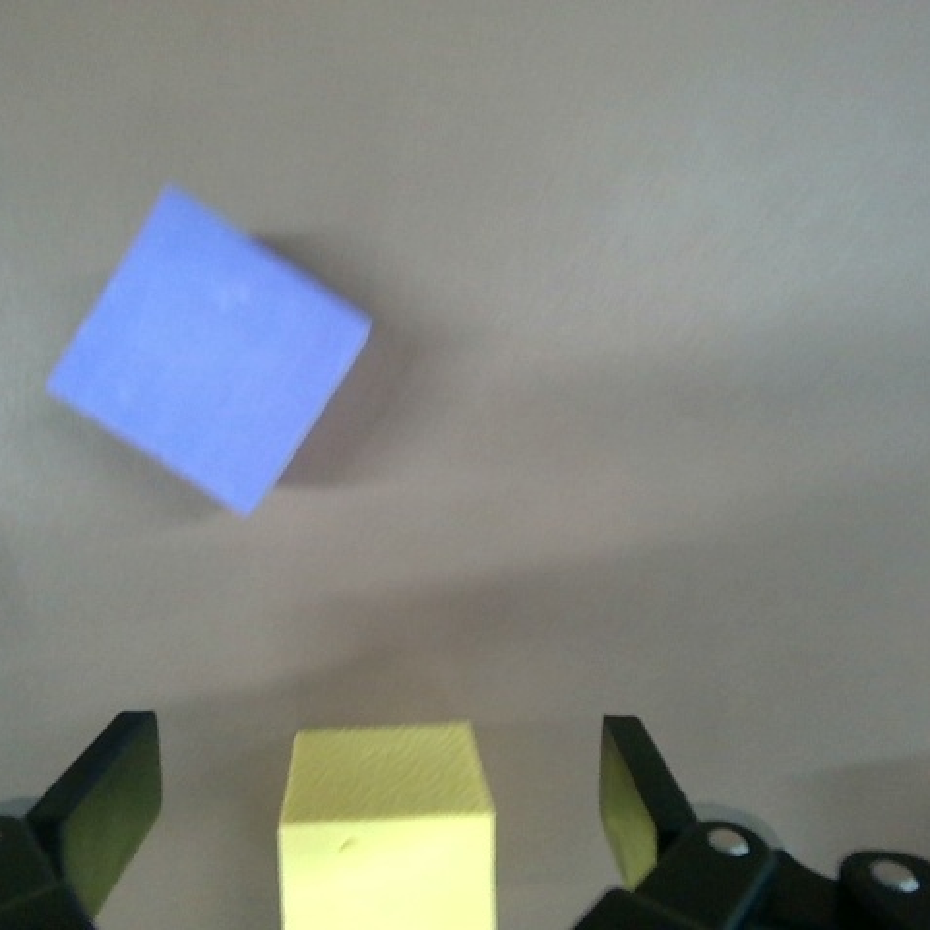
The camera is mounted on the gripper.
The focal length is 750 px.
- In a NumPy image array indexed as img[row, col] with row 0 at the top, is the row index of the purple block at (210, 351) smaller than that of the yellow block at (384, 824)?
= yes
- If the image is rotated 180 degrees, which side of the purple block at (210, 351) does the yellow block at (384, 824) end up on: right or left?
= left
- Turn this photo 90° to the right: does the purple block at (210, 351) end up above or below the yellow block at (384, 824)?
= above
